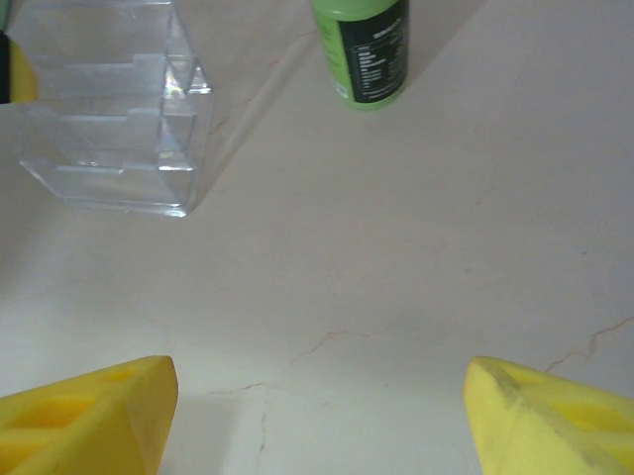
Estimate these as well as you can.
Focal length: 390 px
### The green bottle at (365, 49) and point (540, 144): which is further from the camera?
(A) point (540, 144)
(B) the green bottle at (365, 49)
(A)

### Estimate the distance between the camera and point (484, 118).
(A) 23.9 centimetres
(B) 63.4 centimetres
(C) 14.7 centimetres
(D) 38.9 centimetres
(A)

### Under 70 centimetres from the camera, point (58, 260)?
(A) No
(B) Yes
(B)

### distance camera point (514, 327)
(A) 21.1 centimetres
(B) 214.3 centimetres
(C) 98.9 centimetres
(D) 45.7 centimetres
(A)

### For this photo, is point (397, 275) or point (297, 46) closer to the camera?
(A) point (297, 46)
(B) point (397, 275)
(B)

### What's the distance from my viewpoint to point (384, 239)?
(A) 23.6 centimetres
(B) 37.9 centimetres
(C) 61.1 centimetres
(A)

### Please determine how far apart point (384, 239) and point (484, 118) are.
(A) 9.8 centimetres
(B) 13.8 centimetres
(A)

